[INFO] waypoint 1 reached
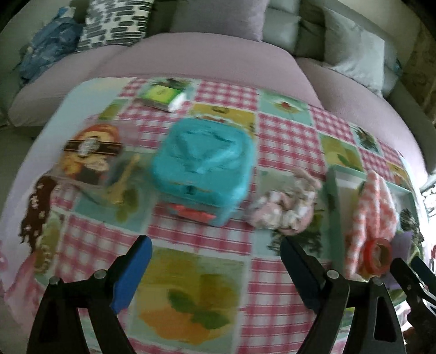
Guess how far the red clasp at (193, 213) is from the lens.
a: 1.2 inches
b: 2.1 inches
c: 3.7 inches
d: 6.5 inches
d
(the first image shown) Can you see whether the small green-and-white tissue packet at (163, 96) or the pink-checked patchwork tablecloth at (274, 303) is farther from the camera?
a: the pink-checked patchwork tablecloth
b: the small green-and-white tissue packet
b
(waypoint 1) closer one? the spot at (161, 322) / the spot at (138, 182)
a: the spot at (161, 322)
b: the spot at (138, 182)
a
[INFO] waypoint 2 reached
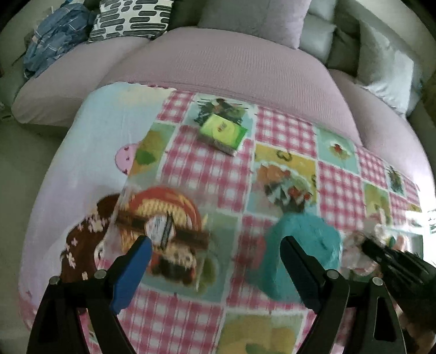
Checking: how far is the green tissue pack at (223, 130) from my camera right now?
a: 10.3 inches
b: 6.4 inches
a
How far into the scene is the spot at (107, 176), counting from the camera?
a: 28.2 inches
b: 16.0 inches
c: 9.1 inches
c
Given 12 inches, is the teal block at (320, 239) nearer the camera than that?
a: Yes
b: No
a
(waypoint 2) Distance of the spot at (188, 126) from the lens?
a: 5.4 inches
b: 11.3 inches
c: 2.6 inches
b
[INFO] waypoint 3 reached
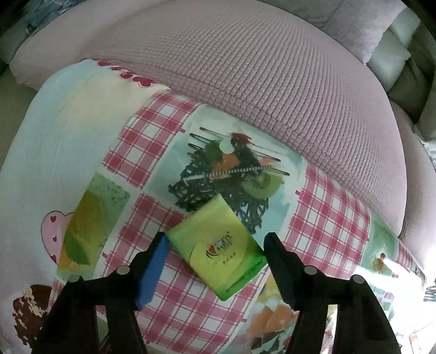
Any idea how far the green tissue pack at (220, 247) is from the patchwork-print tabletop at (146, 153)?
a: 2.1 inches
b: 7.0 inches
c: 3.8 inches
c
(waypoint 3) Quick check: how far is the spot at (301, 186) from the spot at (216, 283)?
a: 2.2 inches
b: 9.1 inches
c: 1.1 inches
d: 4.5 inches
d
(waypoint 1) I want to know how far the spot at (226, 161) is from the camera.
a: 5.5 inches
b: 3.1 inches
a
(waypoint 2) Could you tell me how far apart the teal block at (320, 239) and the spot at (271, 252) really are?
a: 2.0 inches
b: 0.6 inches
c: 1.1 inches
a
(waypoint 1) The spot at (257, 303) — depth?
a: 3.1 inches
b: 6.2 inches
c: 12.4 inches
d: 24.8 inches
b
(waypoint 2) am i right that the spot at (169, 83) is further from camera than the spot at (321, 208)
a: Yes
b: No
a
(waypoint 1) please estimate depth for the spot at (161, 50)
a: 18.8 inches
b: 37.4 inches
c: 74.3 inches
a
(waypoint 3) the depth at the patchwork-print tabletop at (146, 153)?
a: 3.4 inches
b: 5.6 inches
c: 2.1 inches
b
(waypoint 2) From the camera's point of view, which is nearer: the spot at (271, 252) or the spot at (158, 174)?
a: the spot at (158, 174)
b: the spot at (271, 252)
b
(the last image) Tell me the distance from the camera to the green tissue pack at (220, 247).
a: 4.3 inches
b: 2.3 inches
a
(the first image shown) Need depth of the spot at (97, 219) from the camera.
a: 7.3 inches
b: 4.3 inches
a
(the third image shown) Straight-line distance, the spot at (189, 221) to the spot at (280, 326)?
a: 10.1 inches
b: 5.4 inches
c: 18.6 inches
b
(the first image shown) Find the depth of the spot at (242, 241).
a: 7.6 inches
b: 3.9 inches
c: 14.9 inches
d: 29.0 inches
a
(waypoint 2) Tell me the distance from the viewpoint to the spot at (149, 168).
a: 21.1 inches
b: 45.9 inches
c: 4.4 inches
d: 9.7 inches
d
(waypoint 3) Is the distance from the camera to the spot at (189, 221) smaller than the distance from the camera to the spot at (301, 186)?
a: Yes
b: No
a
